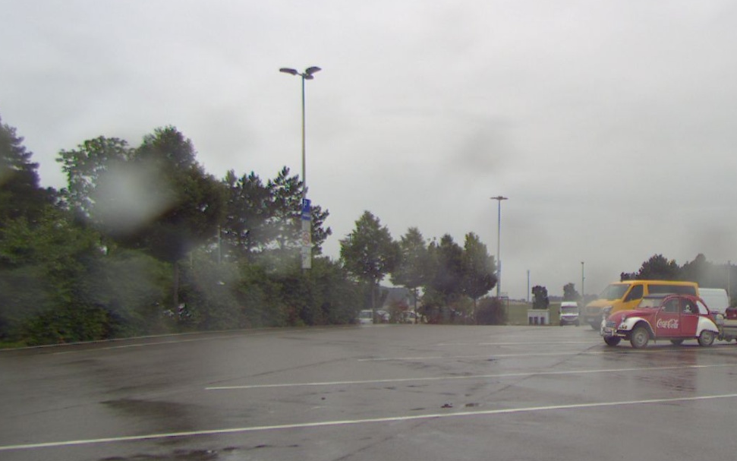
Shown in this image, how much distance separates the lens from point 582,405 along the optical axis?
30.4ft

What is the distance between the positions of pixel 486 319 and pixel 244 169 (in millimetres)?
22175

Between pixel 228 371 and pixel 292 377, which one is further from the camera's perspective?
pixel 228 371

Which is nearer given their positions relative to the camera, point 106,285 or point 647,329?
point 647,329

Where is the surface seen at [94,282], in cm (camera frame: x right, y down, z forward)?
(-734, 141, 2189)

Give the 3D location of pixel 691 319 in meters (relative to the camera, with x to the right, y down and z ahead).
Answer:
(9.30, 2.42, 20.31)

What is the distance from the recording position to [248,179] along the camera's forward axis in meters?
63.3

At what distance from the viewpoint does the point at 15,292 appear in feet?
63.5

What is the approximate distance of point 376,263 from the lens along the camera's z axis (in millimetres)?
37776

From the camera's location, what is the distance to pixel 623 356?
771 inches

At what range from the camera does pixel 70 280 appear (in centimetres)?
2087

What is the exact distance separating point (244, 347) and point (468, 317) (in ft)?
117

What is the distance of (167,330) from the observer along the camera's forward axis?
22.5 meters

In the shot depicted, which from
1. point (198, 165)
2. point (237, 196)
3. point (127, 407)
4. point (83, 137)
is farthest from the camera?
point (83, 137)

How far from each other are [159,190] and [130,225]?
1526 mm

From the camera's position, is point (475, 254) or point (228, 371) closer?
point (228, 371)

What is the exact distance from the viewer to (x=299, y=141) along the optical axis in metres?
33.3

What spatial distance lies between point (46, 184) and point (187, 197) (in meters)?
48.6

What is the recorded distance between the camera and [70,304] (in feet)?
68.5

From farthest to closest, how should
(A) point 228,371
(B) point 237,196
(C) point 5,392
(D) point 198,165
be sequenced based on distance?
(B) point 237,196, (D) point 198,165, (C) point 5,392, (A) point 228,371

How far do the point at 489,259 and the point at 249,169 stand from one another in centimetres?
2164

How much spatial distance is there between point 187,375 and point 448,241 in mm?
37320

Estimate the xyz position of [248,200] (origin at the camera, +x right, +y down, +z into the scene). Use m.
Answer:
(-9.63, -2.31, 64.62)
